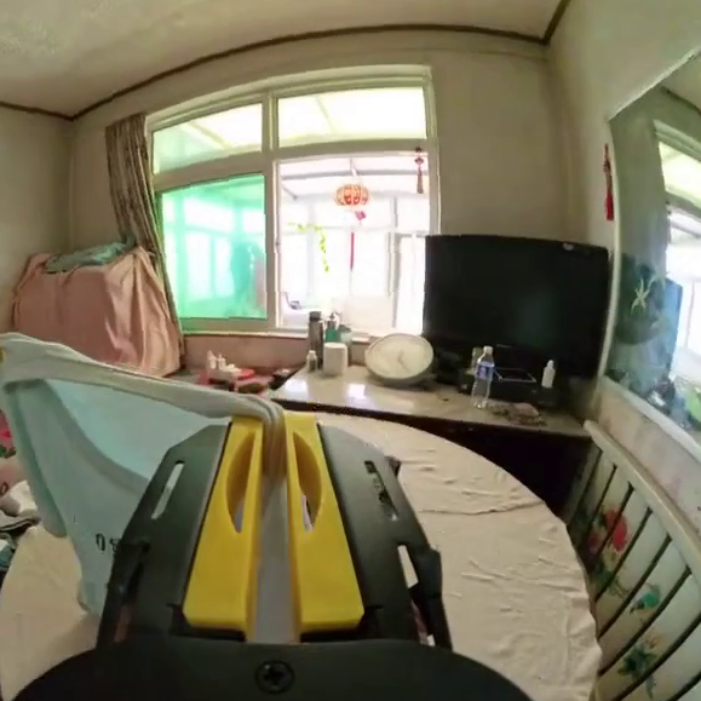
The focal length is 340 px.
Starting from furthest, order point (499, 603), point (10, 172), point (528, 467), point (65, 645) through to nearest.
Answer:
1. point (10, 172)
2. point (528, 467)
3. point (499, 603)
4. point (65, 645)

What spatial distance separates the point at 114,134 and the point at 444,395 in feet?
8.35

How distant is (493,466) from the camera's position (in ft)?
3.02

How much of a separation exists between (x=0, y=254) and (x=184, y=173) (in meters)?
1.39

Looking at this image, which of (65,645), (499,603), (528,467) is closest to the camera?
(65,645)

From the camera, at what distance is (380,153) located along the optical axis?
65.26 inches

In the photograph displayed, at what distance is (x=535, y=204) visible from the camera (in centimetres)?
145.3

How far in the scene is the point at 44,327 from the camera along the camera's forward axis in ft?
5.03

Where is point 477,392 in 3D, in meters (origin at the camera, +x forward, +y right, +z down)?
(1.318, 0.505, 0.150)

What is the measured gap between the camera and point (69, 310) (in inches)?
60.13

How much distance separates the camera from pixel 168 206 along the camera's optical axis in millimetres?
1950

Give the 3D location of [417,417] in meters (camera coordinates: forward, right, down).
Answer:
(1.174, 0.235, 0.222)

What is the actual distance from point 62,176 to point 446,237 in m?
2.68

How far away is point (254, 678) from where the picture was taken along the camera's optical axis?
3.4cm

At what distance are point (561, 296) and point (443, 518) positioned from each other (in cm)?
103.9

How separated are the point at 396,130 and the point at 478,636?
6.586 feet

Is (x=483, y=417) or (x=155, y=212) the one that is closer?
(x=483, y=417)

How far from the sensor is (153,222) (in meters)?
1.86

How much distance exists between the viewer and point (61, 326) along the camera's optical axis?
5.024ft

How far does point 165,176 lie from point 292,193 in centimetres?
84.0

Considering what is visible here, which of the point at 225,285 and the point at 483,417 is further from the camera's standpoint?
the point at 225,285

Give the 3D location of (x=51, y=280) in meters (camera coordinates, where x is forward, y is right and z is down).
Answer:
(1.579, -1.801, -0.541)
